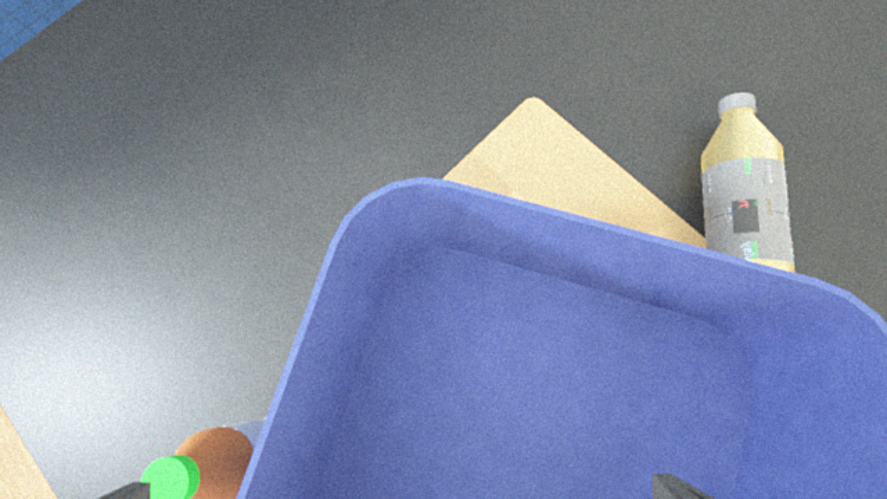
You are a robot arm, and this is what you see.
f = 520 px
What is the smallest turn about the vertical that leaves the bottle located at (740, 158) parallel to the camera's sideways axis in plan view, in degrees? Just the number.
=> 87
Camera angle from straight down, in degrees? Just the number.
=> 14
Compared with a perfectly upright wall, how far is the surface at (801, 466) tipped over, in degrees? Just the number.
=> 0
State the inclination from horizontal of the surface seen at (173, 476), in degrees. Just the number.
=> 0
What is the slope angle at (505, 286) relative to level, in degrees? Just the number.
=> 0
